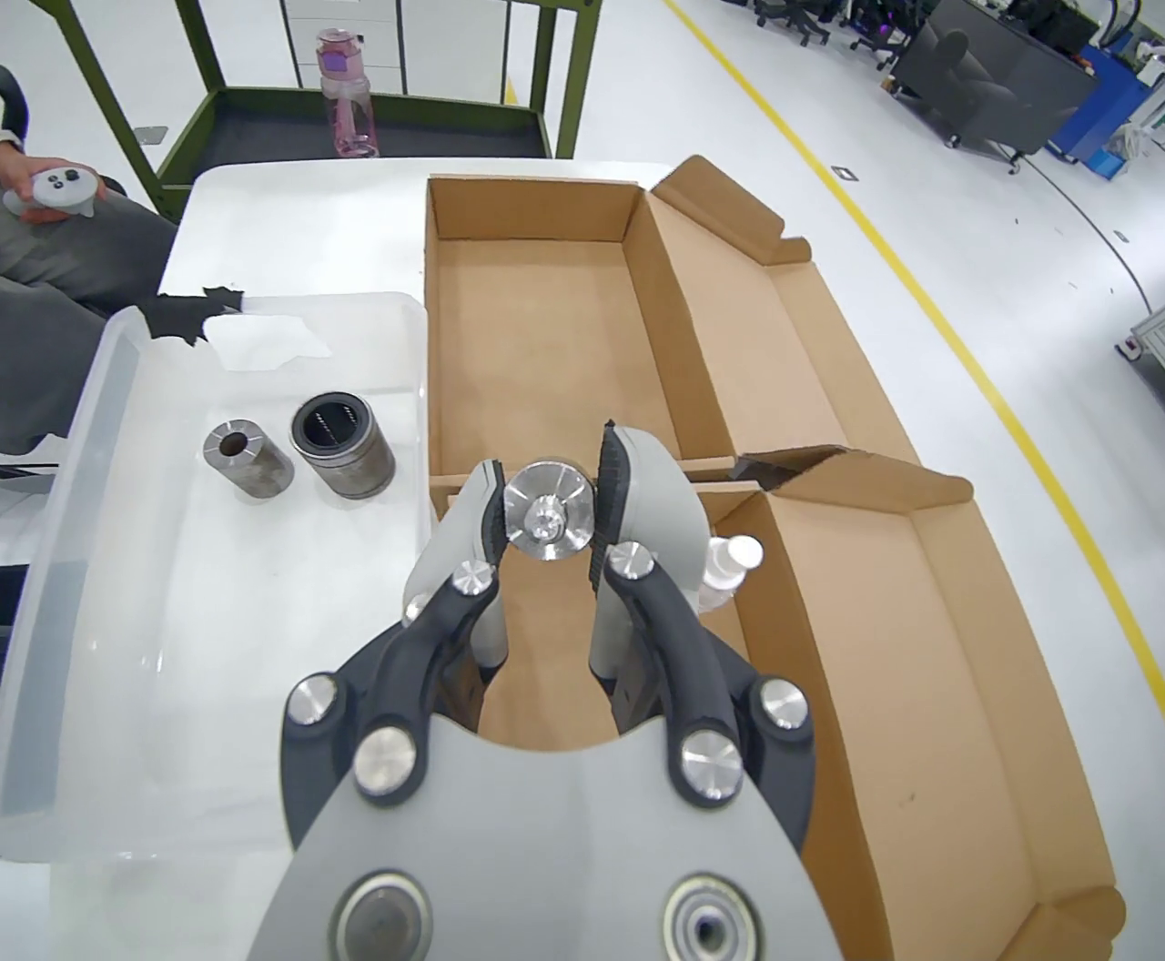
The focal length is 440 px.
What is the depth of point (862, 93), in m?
2.594
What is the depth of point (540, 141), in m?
0.879
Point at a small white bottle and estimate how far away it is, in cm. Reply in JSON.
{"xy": [730, 559], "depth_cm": 19.8}
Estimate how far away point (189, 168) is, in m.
0.716
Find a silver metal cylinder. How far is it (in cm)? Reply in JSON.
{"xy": [237, 449], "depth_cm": 29.4}
